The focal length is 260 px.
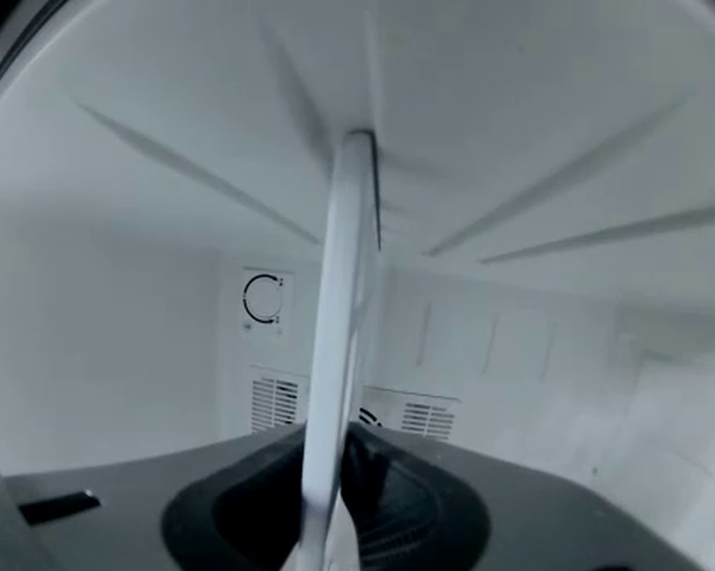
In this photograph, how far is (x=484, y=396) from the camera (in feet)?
0.82

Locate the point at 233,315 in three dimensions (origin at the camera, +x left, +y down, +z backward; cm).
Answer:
(14.1, 3.3, -26.8)

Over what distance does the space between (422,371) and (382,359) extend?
4.4 cm

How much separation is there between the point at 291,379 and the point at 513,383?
0.801 ft

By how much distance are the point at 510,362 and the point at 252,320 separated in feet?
0.94

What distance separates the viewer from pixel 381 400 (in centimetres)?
25.7

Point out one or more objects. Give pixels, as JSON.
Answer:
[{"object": "shelf", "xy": [340, 322]}]

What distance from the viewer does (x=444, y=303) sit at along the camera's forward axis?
0.25m

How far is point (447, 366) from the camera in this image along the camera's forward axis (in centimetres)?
25.4

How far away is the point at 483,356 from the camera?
0.818 feet

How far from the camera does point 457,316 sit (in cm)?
25.1

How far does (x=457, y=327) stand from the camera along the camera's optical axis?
0.25 m

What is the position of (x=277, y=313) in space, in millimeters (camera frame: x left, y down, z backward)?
(87, 30, -266)

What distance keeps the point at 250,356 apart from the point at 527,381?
0.31m

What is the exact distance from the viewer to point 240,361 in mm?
270
